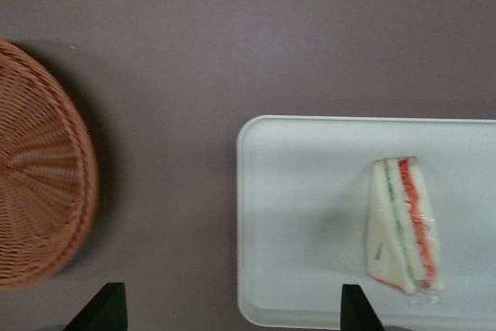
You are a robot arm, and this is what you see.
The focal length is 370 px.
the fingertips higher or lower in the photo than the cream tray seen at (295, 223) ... lower
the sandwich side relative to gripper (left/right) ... right
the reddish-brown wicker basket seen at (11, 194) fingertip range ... 40cm
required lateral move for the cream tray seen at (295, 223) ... right
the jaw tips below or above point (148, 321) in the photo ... above
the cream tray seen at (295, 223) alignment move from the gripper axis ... right: 5cm; down: 5cm
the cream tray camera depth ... 44cm
